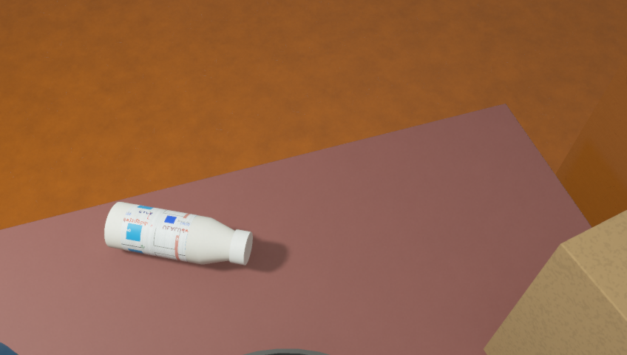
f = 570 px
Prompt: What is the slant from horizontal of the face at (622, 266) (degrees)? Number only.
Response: 0

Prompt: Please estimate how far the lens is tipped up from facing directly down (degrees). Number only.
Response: 36

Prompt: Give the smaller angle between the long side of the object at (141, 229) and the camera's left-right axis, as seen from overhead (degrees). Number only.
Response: 11

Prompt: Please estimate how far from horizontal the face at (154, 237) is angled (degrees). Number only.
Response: 39

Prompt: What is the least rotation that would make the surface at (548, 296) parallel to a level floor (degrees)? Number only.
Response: 90

